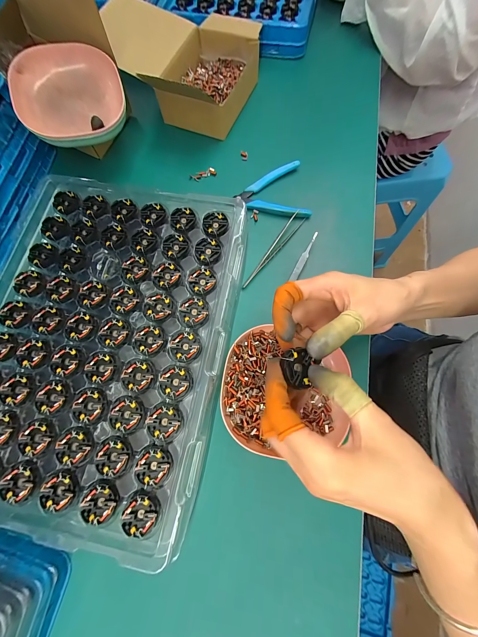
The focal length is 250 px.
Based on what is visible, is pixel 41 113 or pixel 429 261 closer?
pixel 41 113

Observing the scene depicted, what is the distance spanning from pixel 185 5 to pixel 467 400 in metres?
0.77

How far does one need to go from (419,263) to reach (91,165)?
1.26 meters

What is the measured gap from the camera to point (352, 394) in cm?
16.9

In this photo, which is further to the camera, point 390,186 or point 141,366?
point 390,186

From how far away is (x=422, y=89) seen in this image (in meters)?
0.46

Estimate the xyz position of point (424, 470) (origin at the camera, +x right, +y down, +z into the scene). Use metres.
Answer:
(0.110, 0.090, 0.154)

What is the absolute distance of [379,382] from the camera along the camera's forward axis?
1.079 feet

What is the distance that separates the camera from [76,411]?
254mm

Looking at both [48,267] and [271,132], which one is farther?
[271,132]

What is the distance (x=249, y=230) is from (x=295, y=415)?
0.882 feet

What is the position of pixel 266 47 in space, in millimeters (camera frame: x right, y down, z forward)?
(48, -482, 436)

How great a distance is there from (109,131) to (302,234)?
295 mm

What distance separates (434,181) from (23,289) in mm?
984

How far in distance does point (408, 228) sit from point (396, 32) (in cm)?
61.5

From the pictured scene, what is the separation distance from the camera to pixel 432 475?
0.15m

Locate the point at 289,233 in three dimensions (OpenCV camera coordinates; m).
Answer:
(0.070, -0.119, 0.348)

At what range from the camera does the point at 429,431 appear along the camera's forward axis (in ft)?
0.94

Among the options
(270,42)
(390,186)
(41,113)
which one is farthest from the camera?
(390,186)

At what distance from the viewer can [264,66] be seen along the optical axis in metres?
0.46

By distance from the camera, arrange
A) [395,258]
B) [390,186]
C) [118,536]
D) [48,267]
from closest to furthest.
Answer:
[118,536] → [48,267] → [390,186] → [395,258]

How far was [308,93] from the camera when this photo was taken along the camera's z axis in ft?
1.61

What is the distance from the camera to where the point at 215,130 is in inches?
15.51
